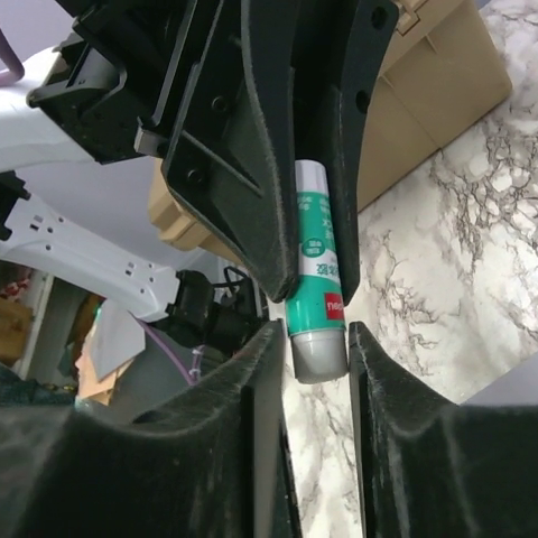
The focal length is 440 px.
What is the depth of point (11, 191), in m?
0.426
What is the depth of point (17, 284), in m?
2.607
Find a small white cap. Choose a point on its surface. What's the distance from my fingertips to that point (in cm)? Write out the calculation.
Where the fingertips would meet: pixel (316, 330), depth ~ 14.9 cm
Small white cap: pixel (319, 352), depth ~ 13.4 cm
Forward = object depth - fingertip depth = 13.4 - 14.9 = -1.5 cm
Right of the fingertips ~ 0.2 cm
Down from the fingertips ~ 0.5 cm
Distance = sqrt(forward**2 + right**2 + down**2) = sqrt((-1.5)**2 + 0.2**2 + 0.5**2) = 1.6 cm
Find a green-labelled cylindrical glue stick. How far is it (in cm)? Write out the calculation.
Position in the image: (314, 311)
Opposite edges: (300, 160), (321, 381)
Apparent size = sqrt((321 - 300)**2 + (381 - 160)**2) = 222 px
Physical size ~ 7.5 cm
Depth = focal length * physical size / apparent size = 440 * 7.5 / 222 = 14.9 cm
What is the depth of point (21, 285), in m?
2.590
